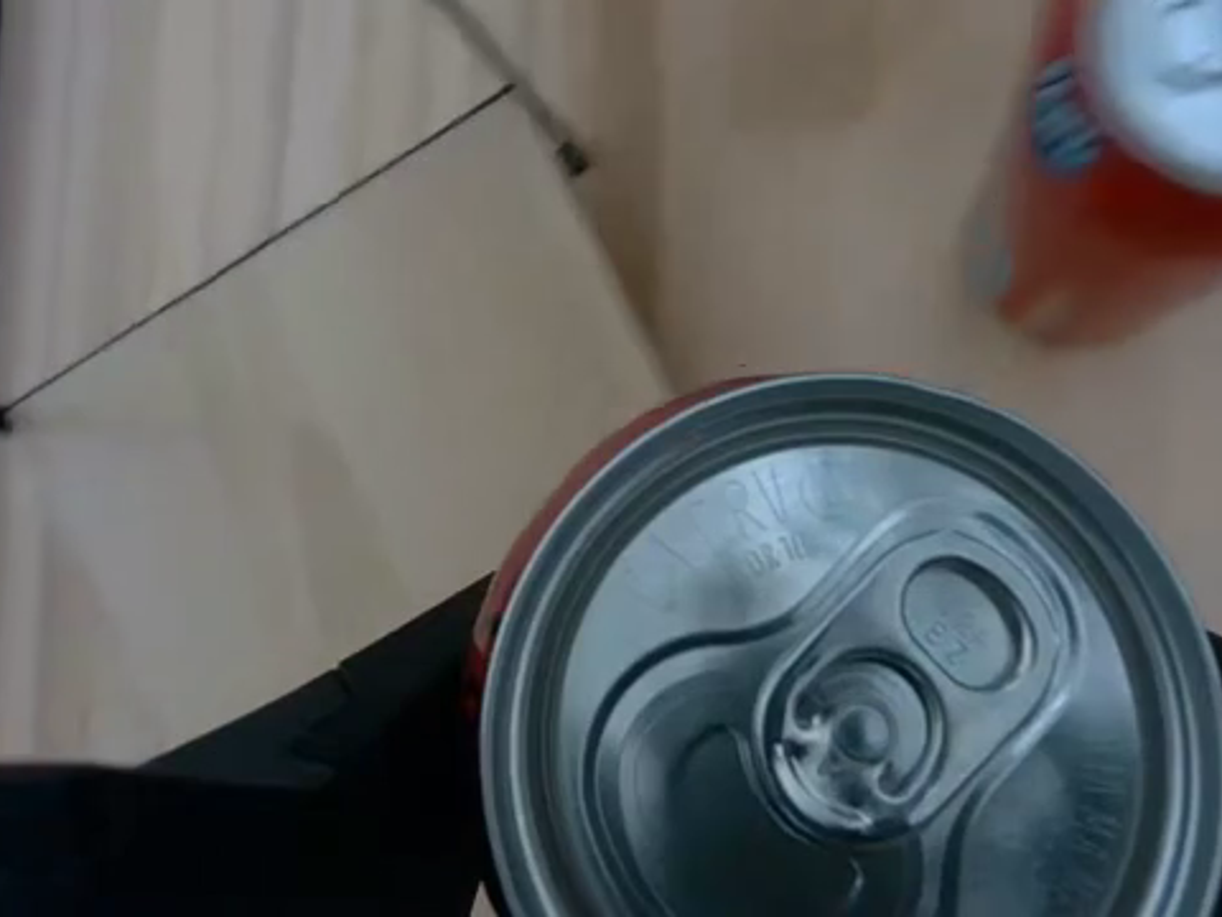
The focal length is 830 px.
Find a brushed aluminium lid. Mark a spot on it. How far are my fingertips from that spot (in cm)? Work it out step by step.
Where the fingertips would meet: at (788, 610), depth ≈ 11.0 cm
Brushed aluminium lid: at (854, 704), depth ≈ 6.2 cm
Forward = object depth − fingertip depth = 6.2 − 11.0 = -4.8 cm
Right of the fingertips ≈ 0.1 cm
Down from the fingertips ≈ -0.1 cm
Straight-line distance = √(forward² + right² + down²) = √((-4.8)² + 0.1² + (-0.1)²) = 4.8 cm
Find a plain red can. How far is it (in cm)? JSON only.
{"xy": [1205, 141], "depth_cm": 12.7}
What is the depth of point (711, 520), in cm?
6.6
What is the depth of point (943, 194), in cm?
25.2
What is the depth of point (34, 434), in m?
0.265
